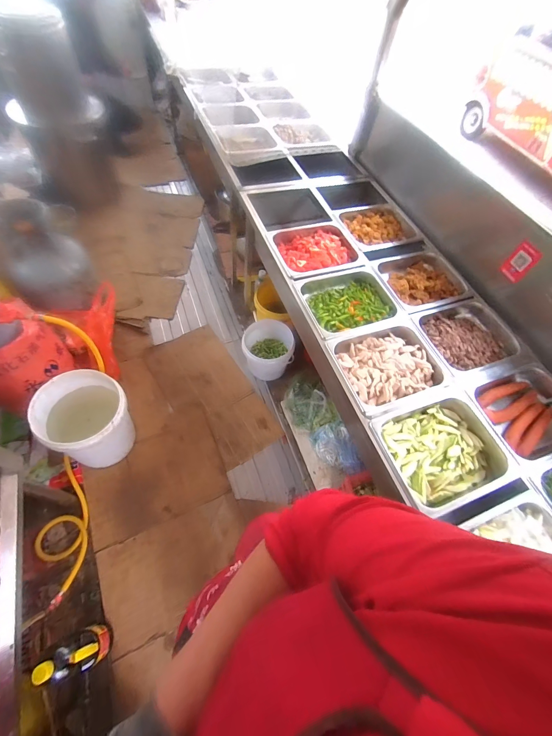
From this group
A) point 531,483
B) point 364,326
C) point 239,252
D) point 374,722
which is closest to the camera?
point 374,722

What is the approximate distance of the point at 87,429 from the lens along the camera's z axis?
4.134ft

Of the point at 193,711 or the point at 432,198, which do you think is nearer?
the point at 193,711

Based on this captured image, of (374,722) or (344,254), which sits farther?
(344,254)

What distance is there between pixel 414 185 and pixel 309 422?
122.5cm

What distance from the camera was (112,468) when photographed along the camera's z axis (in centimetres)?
135.9

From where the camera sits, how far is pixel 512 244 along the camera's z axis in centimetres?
106.6

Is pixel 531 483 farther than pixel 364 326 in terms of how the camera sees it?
No

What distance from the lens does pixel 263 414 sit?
5.207 feet

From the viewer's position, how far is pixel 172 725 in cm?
26.6

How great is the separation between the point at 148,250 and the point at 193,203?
1.958ft

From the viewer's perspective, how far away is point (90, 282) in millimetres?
1411

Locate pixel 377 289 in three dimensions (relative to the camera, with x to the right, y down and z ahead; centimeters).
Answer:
(37.3, -29.0, 114.3)

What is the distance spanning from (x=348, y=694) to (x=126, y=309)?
1966 millimetres

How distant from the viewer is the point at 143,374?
1.662 meters

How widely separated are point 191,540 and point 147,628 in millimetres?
297

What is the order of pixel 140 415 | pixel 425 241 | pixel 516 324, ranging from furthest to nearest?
pixel 140 415 > pixel 425 241 > pixel 516 324

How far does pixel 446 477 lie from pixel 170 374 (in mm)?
1350

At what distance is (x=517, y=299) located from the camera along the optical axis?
1116mm

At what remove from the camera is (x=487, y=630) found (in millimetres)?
158

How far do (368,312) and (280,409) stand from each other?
2.406ft

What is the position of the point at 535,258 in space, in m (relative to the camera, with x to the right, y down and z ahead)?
(0.838, -0.354, 1.001)

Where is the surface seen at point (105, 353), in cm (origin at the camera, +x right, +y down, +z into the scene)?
(-78.8, -6.6, 143.2)
